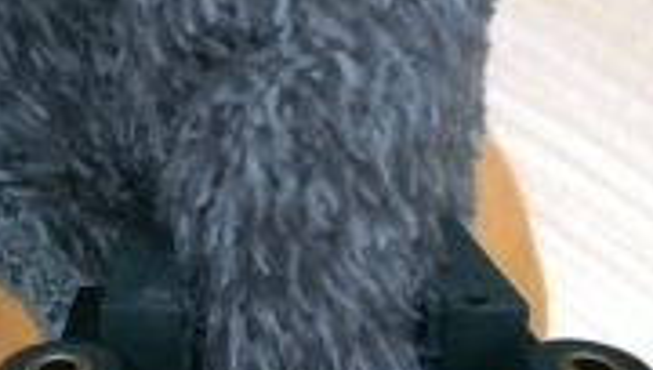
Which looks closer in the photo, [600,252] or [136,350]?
[136,350]

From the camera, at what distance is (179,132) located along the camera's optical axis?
8.3cm

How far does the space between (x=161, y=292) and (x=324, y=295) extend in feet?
0.052

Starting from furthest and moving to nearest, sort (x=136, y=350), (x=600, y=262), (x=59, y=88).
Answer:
1. (x=600, y=262)
2. (x=59, y=88)
3. (x=136, y=350)

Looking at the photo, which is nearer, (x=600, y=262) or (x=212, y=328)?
(x=212, y=328)

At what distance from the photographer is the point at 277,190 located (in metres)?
0.076

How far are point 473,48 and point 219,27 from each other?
26mm

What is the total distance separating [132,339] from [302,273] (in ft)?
0.057

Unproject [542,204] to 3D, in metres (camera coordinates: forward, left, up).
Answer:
(0.267, -0.068, -0.007)

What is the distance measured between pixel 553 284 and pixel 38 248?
7.53 inches

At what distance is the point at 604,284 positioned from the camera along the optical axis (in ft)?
0.843

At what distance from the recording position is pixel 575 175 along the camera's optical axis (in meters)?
0.274

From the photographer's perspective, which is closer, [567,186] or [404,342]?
[404,342]

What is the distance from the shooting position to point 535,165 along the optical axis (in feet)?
0.896

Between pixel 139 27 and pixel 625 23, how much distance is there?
26.7cm

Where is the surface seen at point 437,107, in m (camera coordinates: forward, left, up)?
(0.080, -0.010, 0.008)

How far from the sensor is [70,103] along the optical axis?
0.312 feet

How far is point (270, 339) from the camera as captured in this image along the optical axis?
0.074 metres

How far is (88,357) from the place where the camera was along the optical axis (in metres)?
0.071

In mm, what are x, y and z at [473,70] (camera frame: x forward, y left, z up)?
(85, -15, 12)

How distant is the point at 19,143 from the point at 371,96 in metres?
0.045

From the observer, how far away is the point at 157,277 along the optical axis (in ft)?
0.257

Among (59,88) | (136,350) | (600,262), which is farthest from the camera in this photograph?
(600,262)
